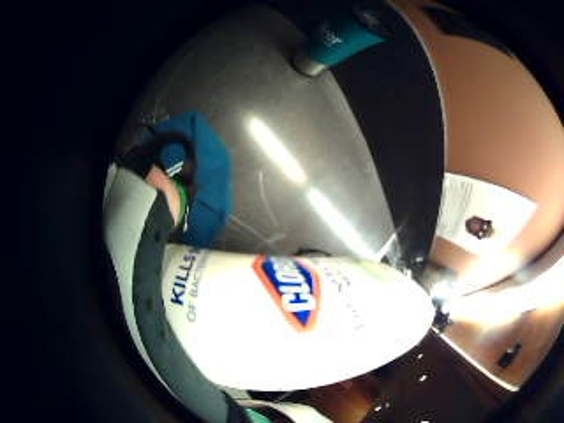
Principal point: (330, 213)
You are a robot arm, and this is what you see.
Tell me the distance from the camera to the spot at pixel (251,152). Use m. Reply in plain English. The camera is 0.215 m from the spot at pixel (251,152).
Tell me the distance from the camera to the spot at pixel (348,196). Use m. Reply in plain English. The camera is 0.359 m from the spot at pixel (348,196).
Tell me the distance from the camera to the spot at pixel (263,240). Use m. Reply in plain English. The camera is 0.278 m from the spot at pixel (263,240).
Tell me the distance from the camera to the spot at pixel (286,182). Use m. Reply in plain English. The camera is 0.268 m from the spot at pixel (286,182).
